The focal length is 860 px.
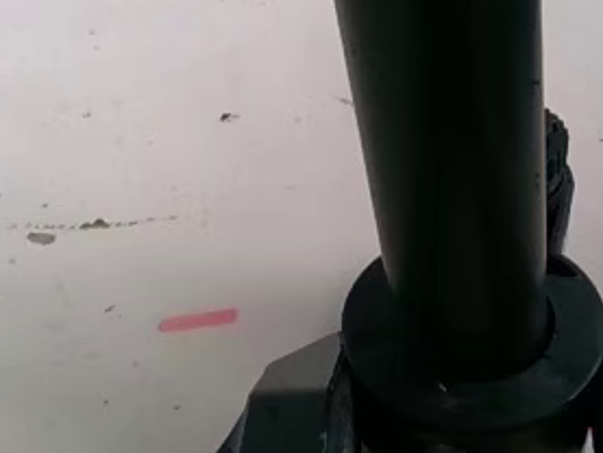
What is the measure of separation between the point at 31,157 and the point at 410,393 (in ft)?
0.307

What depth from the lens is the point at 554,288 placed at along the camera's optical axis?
0.088m

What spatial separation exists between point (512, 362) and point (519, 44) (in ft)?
0.104

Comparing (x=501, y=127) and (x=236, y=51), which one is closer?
(x=501, y=127)

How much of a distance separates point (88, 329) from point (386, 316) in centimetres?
5.4

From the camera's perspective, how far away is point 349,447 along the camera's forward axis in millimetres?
79

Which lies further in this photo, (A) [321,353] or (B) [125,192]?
(B) [125,192]

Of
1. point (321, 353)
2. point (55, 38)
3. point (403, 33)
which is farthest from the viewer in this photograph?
point (55, 38)

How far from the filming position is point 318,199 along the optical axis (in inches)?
5.54

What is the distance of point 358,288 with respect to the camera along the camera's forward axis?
3.66 inches

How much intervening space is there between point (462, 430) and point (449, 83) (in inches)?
1.28

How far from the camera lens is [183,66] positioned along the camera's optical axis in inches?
6.53

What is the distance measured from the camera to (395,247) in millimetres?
78

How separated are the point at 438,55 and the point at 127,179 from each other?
92 millimetres

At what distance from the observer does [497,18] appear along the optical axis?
2.46 inches

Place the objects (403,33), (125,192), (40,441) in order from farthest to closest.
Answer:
(125,192), (40,441), (403,33)

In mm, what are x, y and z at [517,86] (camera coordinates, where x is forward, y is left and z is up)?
(66, -17, 11)

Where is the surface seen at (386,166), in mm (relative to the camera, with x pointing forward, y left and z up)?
(72, -7, 5)

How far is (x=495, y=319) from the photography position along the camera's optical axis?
3.06 inches

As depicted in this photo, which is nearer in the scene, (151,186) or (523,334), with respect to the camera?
(523,334)

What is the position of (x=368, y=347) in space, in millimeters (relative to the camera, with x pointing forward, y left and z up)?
(86, -7, -12)

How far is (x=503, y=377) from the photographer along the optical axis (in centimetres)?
8.1
